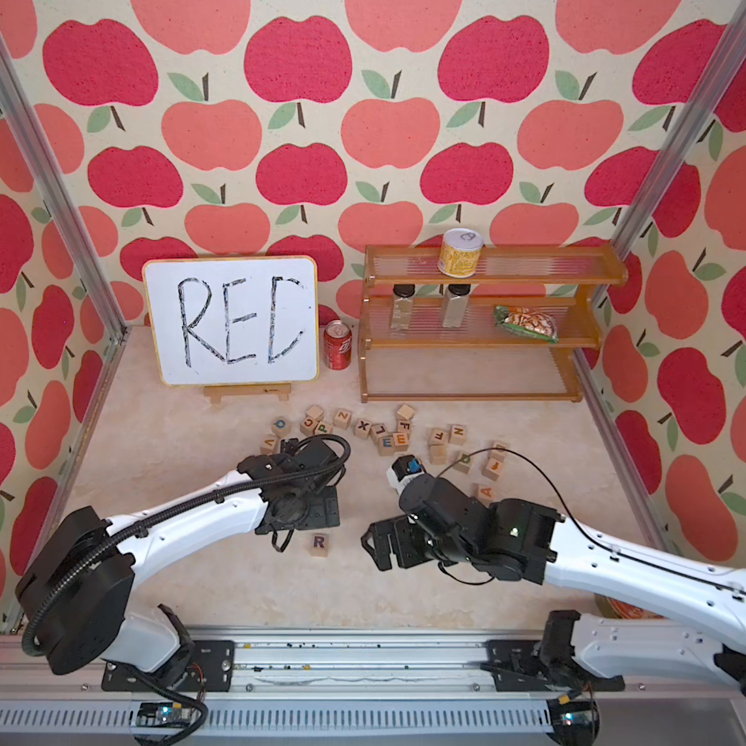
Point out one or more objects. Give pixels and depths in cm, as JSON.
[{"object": "whiteboard with RED writing", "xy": [222, 321], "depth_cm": 99.2}, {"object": "red soda can", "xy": [338, 337], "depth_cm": 106.9}, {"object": "yellow tin can", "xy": [458, 259], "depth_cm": 88.3}, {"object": "wooden two-tier shelf", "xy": [514, 330], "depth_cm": 96.5}, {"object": "green snack packet", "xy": [537, 324], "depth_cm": 95.2}]
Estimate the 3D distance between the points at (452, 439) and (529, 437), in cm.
17.9
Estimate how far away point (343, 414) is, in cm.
102.6
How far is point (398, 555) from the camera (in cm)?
65.2
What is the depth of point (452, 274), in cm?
90.9
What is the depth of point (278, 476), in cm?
60.7
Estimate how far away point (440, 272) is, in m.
0.922
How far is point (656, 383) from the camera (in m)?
0.960
